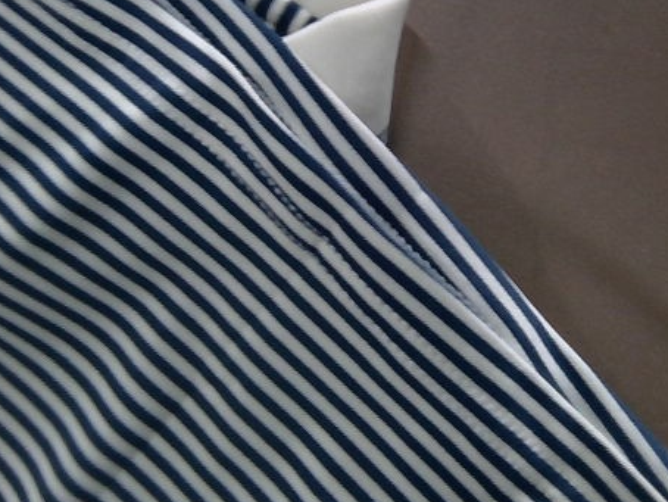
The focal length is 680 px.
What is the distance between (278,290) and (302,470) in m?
0.045

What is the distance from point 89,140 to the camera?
17.2 cm

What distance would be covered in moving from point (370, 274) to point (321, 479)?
53 mm

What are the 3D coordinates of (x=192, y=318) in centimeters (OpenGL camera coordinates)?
(-3.6, -1.7, -17.7)

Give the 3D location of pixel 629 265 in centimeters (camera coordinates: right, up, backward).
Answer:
(7.5, -0.4, -17.0)

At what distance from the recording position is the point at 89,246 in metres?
0.177

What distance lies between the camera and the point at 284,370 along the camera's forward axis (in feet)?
0.571

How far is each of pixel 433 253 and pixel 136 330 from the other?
79mm

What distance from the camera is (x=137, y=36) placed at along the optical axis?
6.81 inches

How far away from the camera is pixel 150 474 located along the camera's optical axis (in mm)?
181

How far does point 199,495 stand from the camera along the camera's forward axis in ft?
0.588

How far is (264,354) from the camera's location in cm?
17.4

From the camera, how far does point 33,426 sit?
0.606 ft

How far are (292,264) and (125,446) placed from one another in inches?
2.49

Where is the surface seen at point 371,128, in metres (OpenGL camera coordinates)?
(0.009, 0.030, -0.167)

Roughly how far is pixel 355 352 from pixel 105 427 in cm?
6.7

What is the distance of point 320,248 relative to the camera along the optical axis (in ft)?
0.559

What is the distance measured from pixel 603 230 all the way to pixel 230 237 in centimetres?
9.6
